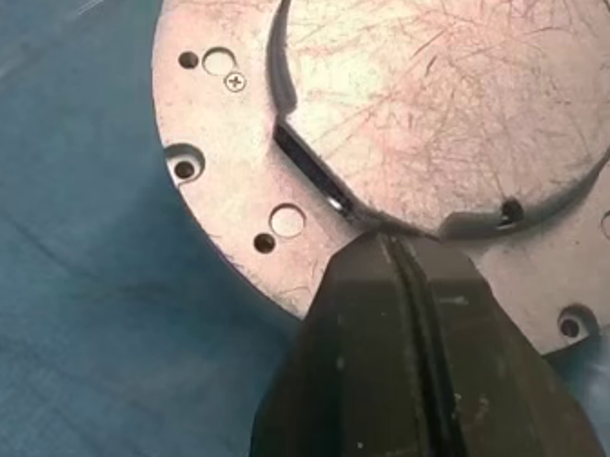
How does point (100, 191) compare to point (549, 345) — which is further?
point (100, 191)

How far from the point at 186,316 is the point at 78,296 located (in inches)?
0.85

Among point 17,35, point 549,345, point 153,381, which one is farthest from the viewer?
point 17,35

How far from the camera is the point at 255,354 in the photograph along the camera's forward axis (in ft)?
0.423

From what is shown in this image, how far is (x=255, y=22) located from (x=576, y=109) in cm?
5.4

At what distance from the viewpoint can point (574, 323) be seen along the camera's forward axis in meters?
0.108

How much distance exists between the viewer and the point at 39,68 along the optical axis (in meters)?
0.176

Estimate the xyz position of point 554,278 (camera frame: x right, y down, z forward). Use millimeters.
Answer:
(37, 8, 107)

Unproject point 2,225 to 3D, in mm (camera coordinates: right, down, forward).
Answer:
(-62, 0, 147)

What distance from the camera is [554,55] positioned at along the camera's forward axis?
0.115 metres

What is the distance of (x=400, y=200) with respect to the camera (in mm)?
104

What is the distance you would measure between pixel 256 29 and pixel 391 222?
41 mm

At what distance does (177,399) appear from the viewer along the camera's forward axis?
0.407ft

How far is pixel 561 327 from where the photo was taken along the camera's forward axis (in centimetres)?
10.8

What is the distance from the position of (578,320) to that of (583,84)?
0.125 ft

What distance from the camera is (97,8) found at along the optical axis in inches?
7.50

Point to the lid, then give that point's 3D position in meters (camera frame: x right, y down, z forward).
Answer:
(454, 80), at (0.024, -0.023, 0.111)

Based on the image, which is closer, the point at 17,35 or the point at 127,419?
the point at 127,419
